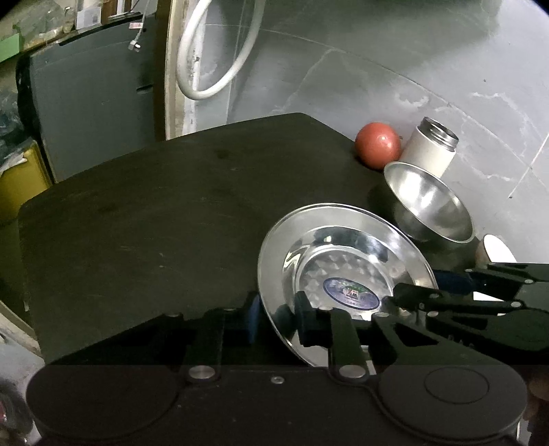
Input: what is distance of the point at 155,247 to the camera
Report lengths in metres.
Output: 0.190 meters
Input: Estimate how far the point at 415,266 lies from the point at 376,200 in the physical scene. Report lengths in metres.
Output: 0.124 meters
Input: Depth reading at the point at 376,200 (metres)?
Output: 0.296 meters
